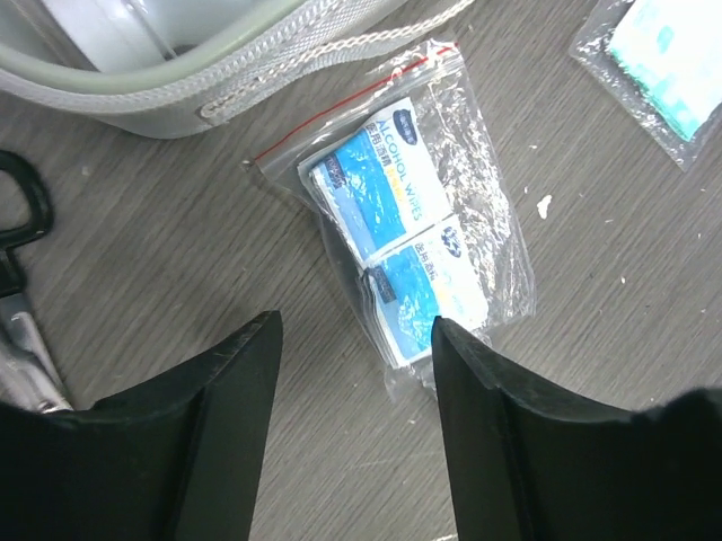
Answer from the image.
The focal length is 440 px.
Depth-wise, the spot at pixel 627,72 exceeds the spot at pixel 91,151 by 42 mm.
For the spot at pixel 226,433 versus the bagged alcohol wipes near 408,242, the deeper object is the bagged alcohol wipes near 408,242.
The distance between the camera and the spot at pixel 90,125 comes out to 148 mm.
